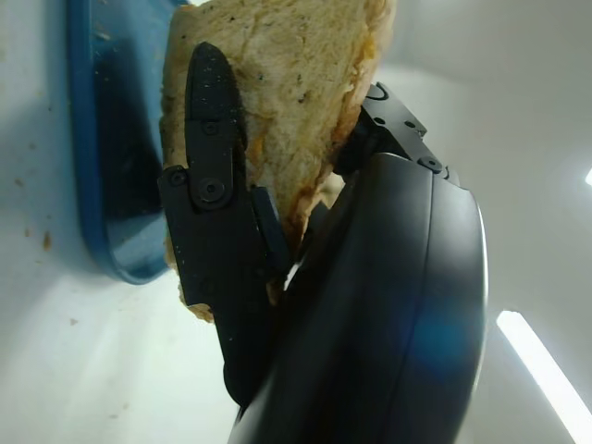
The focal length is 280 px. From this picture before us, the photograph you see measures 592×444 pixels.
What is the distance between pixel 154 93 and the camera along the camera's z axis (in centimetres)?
15.1

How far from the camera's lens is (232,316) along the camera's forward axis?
0.07 m

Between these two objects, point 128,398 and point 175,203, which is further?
point 128,398

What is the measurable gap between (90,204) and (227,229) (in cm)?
6.9

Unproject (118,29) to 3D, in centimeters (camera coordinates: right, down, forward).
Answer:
(-7.4, -8.3, 12.1)

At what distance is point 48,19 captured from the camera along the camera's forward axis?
0.09 meters

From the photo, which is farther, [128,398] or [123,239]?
[128,398]

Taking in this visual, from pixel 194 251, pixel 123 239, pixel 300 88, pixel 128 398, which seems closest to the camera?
pixel 194 251

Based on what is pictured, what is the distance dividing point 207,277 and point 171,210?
0.02 meters

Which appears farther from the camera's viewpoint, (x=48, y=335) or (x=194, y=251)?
(x=48, y=335)

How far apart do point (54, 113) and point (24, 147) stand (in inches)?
0.65

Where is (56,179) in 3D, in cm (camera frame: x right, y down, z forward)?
(-8.0, -1.3, 9.6)

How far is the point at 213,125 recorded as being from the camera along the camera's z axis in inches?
3.15

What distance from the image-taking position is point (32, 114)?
85 mm

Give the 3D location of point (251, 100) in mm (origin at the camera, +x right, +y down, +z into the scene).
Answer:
(-13, -42, 99)

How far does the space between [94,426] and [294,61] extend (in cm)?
17.8

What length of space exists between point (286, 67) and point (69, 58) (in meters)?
0.07

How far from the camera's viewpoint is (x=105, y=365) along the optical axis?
0.427 ft

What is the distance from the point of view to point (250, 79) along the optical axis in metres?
0.10

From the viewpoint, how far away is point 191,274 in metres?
0.07

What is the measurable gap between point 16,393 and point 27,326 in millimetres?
22

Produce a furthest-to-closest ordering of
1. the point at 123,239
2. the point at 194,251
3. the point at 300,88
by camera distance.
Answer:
the point at 123,239
the point at 300,88
the point at 194,251

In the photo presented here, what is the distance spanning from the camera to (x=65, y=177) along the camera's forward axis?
0.10 meters
